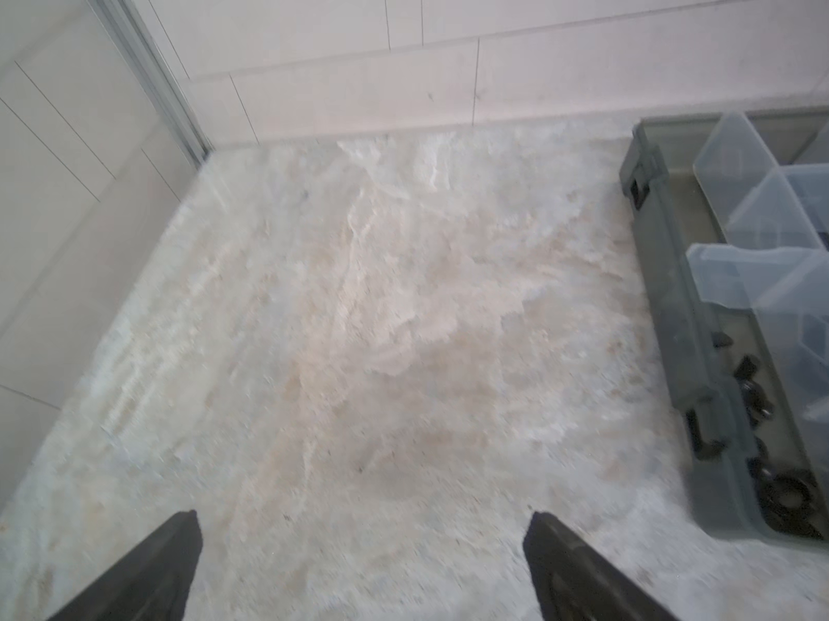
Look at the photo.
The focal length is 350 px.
Relative to the end effector, the black nuts at (748, 376) falls on the right.
The gripper's remaining advance to be level with the black nuts at (748, 376) is 12.0 centimeters.
